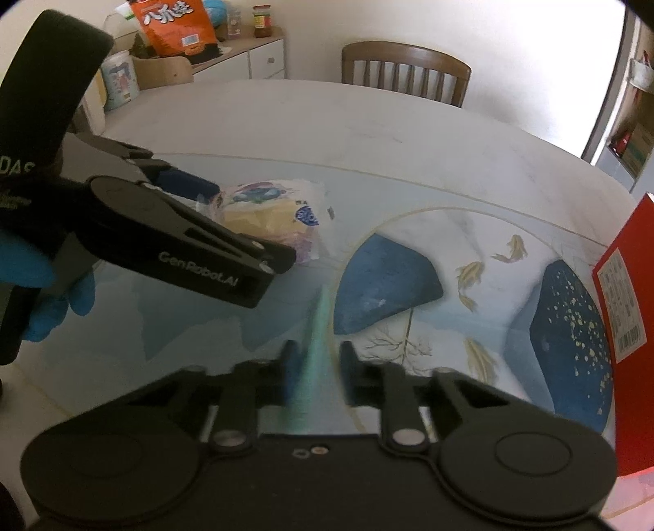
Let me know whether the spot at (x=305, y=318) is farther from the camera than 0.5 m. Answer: nope
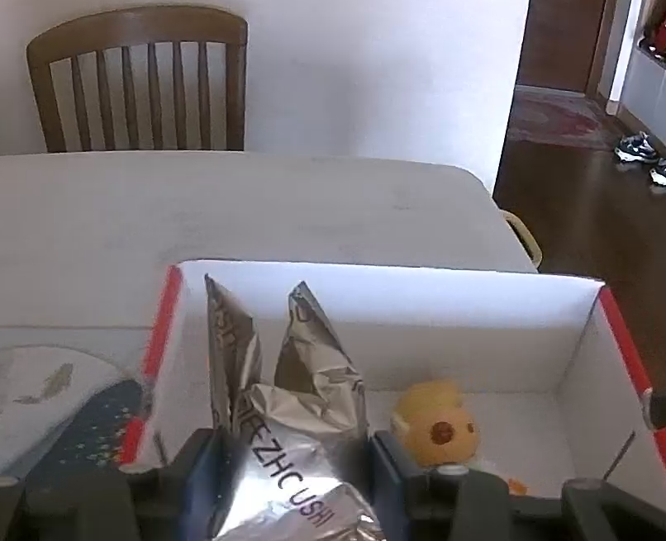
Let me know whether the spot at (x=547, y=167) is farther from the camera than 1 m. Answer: yep
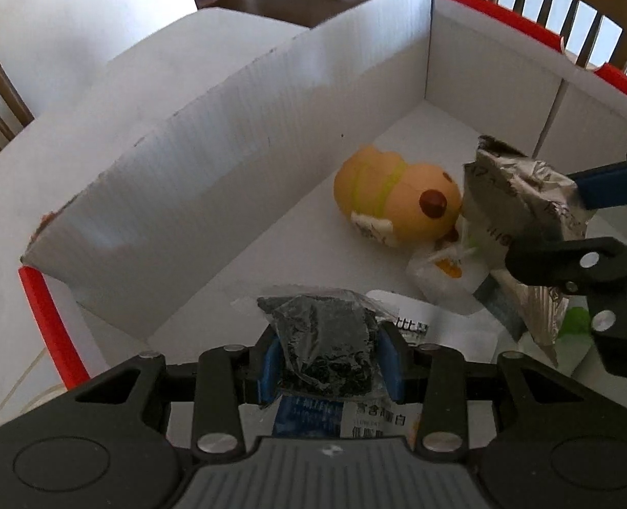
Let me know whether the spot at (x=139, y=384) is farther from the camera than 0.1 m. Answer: nope
